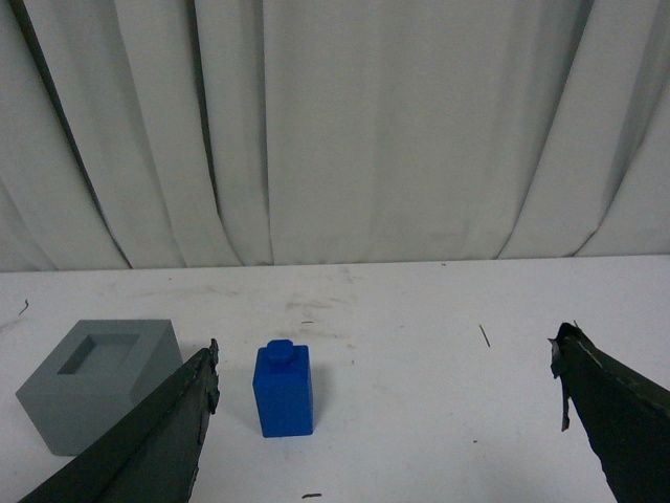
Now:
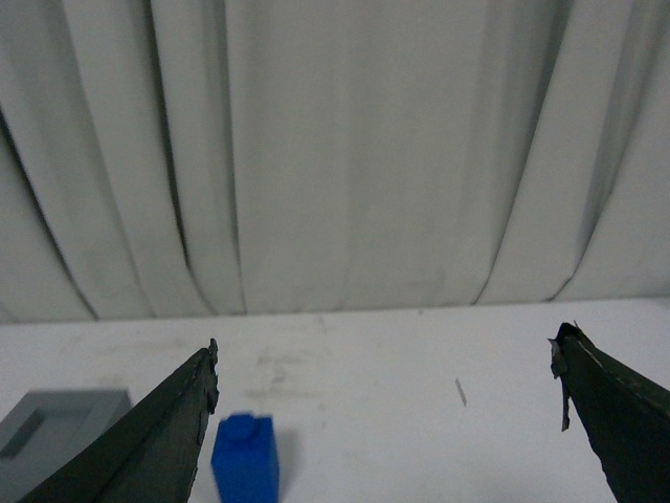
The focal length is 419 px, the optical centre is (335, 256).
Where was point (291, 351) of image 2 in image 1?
[318, 298]
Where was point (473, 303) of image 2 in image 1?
[496, 255]
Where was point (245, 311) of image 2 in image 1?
[272, 262]
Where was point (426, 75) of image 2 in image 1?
[459, 19]
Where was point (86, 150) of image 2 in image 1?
[123, 96]
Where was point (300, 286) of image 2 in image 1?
[327, 237]
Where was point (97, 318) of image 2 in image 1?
[131, 266]
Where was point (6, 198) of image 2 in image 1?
[47, 145]
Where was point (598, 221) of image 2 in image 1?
[626, 173]
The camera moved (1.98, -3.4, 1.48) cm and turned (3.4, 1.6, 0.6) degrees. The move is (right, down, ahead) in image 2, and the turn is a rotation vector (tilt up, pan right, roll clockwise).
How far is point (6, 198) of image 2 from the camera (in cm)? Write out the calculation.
Match in image 1: (47, 145)
Lens distortion: small
Without the rotation = (47, 145) rotated by (-3.4, -1.6, -0.6) degrees = (33, 172)
Disparity in x = 33 - 6 = 27 px
Pixels from centre = 33 - 335 = -302 px
Depth = (focal length * move right - pixels from centre * move ahead) / disparity = (419 * 1.98 - (-302) * 1.48) / 27 = (829.62 - (-446.96)) / 27 = 1276.58 / 27 = 47.3 cm
